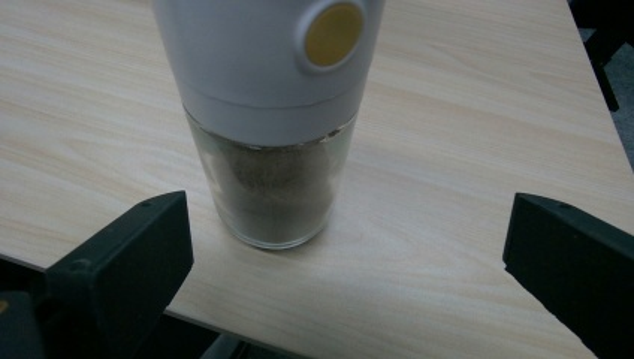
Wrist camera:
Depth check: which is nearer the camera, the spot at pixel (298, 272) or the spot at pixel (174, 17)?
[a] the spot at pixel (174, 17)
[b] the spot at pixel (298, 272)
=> a
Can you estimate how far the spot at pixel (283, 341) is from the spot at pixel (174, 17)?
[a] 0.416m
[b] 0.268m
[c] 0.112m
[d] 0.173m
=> c
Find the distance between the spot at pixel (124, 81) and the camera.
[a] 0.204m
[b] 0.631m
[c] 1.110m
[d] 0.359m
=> a
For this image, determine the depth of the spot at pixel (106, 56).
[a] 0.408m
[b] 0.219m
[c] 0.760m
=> b
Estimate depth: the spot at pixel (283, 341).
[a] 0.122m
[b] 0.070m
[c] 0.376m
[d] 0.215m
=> a
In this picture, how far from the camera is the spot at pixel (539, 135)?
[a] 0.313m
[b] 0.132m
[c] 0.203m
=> c
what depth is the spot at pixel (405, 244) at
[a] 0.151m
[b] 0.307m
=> a
